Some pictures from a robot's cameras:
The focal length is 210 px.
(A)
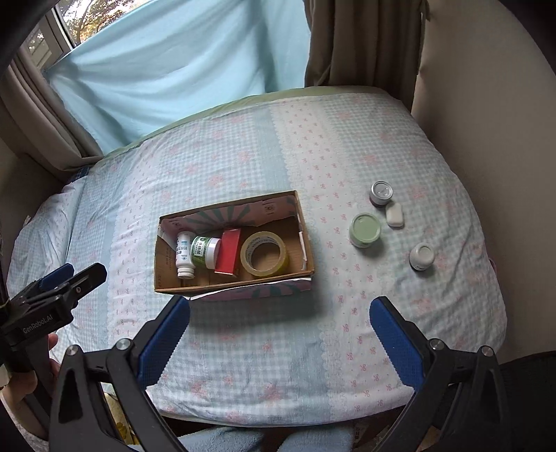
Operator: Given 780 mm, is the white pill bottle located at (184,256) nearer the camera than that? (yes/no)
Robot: yes
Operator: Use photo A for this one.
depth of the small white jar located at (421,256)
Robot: 367 mm
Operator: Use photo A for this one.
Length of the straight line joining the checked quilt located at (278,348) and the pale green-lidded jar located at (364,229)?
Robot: 298 mm
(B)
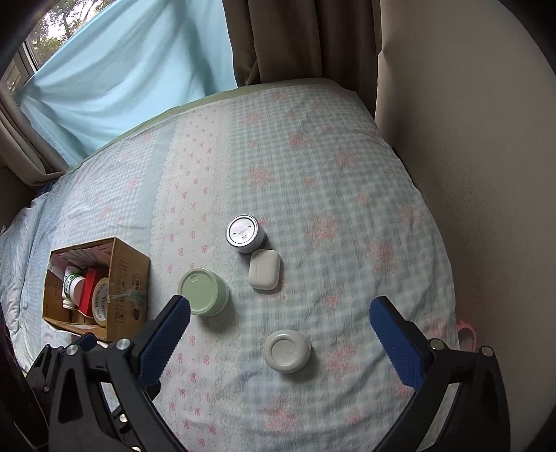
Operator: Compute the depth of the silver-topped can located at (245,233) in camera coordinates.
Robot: 303 mm
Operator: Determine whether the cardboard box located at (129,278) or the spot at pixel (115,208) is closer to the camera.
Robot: the cardboard box located at (129,278)
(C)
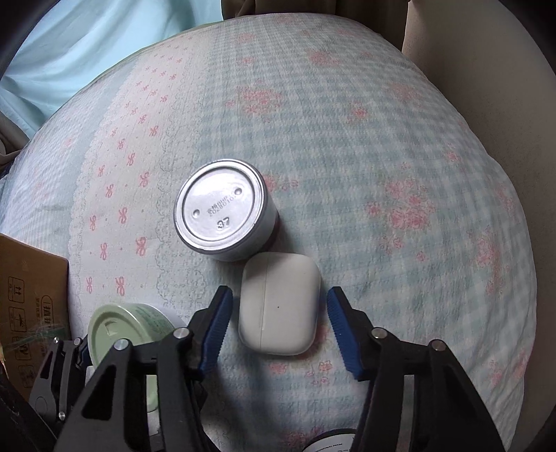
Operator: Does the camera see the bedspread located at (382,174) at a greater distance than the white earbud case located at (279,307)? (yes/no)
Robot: yes
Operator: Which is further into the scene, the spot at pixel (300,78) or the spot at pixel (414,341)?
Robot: the spot at pixel (300,78)
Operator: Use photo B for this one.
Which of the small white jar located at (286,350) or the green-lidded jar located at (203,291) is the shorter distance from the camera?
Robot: the small white jar
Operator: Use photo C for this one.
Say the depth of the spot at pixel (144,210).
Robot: 147 mm
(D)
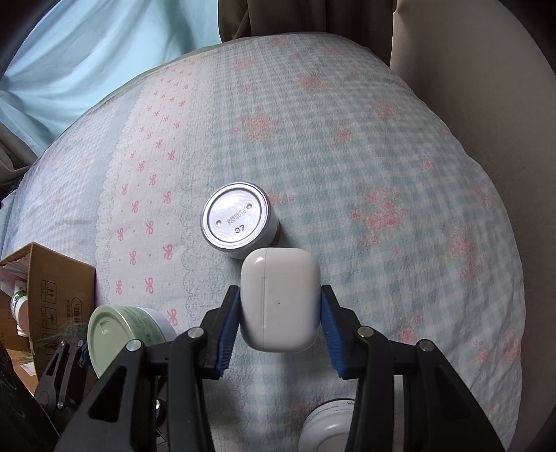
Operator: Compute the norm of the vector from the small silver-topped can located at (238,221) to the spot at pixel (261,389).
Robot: 129 mm
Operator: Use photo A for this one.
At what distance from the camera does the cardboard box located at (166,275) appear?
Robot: 413 mm
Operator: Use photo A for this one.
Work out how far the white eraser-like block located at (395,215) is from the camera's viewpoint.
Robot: 439 mm
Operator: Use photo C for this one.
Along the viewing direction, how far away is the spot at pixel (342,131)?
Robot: 150 mm
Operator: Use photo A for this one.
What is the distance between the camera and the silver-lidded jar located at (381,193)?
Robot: 443 mm
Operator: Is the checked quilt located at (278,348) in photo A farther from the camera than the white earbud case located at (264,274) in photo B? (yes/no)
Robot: yes
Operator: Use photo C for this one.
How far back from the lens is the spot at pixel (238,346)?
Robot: 116 mm
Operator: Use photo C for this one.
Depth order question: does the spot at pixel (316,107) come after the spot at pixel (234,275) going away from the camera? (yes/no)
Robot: yes
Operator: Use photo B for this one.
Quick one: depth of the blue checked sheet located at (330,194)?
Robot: 343 mm
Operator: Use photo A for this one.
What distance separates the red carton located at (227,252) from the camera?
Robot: 439 mm
